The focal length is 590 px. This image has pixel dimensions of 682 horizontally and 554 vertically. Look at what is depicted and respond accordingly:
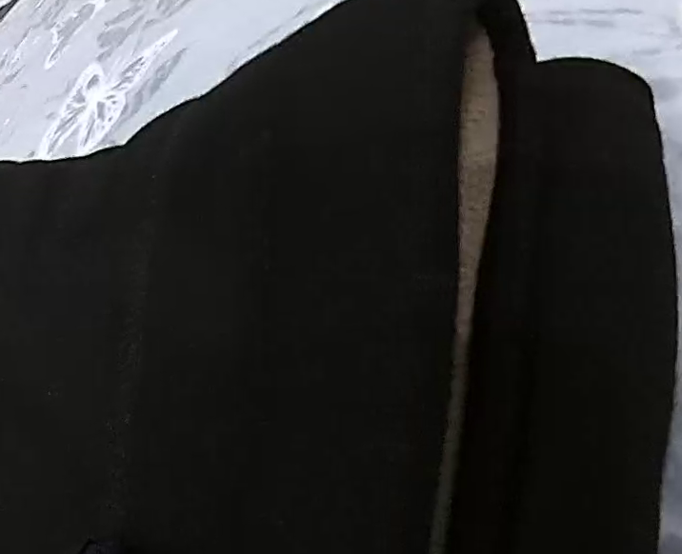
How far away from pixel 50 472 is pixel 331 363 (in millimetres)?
105

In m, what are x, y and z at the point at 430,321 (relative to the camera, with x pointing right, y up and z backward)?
(0.015, -0.007, -0.095)

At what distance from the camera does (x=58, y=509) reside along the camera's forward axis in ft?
0.466

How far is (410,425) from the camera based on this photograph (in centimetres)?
9.1

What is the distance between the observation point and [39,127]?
1.211ft

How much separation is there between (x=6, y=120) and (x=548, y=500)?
0.508 meters

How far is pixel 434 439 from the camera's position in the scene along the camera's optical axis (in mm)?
89

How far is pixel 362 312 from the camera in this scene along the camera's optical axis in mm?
102

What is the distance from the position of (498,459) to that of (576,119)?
7.2 centimetres

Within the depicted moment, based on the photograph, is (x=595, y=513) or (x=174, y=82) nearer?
(x=595, y=513)

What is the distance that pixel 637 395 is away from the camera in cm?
8.9

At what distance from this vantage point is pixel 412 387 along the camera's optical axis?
0.093 meters

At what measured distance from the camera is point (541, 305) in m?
0.102

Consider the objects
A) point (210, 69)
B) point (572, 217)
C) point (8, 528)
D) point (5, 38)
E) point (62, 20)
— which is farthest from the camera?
point (5, 38)

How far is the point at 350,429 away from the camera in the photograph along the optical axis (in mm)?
95

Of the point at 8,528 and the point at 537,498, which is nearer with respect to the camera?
the point at 537,498

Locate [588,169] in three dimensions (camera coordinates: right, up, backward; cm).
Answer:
(4.9, 2.3, -10.9)

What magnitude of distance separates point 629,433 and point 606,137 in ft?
0.199

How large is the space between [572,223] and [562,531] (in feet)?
0.185

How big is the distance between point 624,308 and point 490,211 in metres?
0.031

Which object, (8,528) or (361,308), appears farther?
(8,528)

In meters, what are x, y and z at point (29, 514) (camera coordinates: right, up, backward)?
(-0.094, -0.067, -0.146)

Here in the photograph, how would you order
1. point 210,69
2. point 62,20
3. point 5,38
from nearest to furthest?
point 210,69
point 62,20
point 5,38
